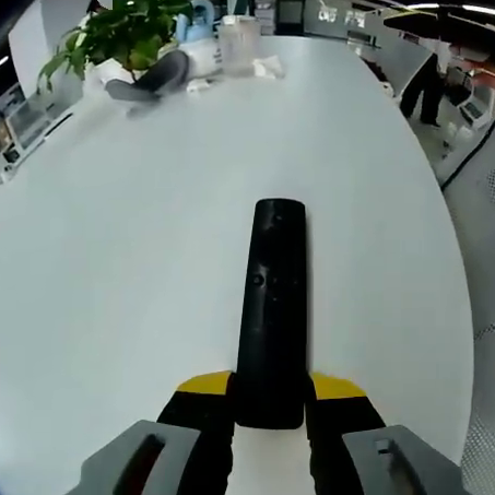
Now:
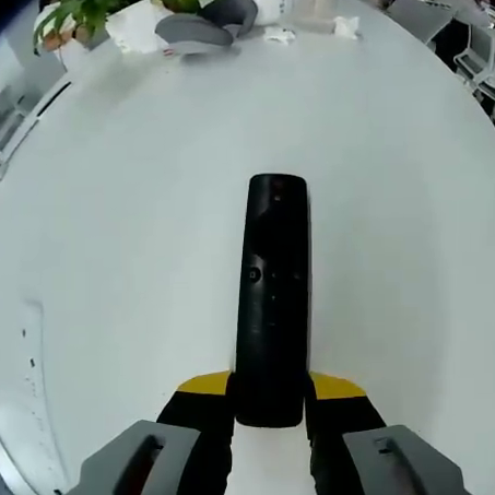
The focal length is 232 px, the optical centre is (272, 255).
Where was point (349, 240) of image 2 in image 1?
[119, 244]
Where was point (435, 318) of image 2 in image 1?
[160, 323]
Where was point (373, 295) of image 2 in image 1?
[115, 285]
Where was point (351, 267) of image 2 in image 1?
[112, 262]
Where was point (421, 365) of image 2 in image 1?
[134, 362]
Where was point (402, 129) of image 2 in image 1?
[233, 153]
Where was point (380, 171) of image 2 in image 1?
[176, 192]
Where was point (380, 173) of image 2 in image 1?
[174, 194]
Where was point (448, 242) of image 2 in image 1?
[211, 253]
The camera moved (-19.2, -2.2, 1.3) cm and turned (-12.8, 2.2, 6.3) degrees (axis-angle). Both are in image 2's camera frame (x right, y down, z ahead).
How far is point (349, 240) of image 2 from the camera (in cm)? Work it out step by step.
Match in image 1: (119, 244)
Lens distortion: too large to triangulate
Depth ≈ 14.6 cm
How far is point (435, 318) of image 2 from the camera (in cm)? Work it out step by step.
Match in image 1: (160, 323)
Lens distortion: too large to triangulate
Depth ≈ 12.9 cm
